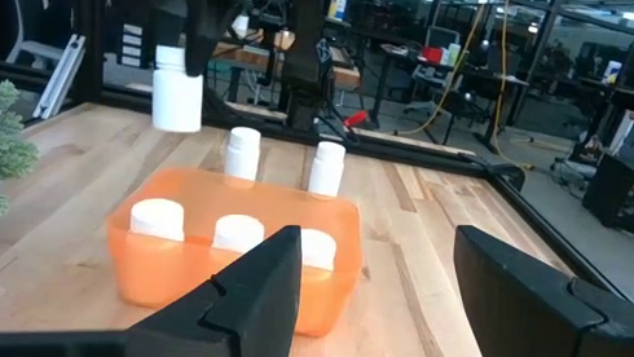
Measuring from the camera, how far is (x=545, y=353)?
0.067m

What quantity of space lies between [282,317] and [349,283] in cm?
23.3

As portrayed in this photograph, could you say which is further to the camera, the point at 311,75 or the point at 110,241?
the point at 311,75

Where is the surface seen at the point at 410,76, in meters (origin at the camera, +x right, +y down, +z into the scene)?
(0.819, -0.883, 3.616)

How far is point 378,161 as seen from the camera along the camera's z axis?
765mm

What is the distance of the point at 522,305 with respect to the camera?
0.073 metres

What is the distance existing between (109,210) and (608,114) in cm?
391.5

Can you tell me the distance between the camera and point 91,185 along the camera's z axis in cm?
47.9

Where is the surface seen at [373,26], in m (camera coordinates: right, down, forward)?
(0.516, -1.381, 3.796)

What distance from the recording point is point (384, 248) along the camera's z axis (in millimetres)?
474

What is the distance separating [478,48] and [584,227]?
180.0cm

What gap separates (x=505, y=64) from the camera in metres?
3.604

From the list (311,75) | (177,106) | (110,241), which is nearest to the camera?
(110,241)

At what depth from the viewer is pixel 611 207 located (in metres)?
2.746

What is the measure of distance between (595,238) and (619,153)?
31.13 inches

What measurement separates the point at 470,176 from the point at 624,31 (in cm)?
422.8

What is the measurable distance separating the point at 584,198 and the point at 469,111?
115.4cm

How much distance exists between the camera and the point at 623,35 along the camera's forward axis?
3.790 metres

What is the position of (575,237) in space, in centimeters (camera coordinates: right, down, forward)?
(161.1, 36.7, 250.7)

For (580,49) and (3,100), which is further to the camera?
(580,49)

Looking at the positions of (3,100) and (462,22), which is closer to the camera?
(3,100)

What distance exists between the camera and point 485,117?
3690 mm

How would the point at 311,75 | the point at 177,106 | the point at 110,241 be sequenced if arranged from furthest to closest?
the point at 311,75
the point at 177,106
the point at 110,241
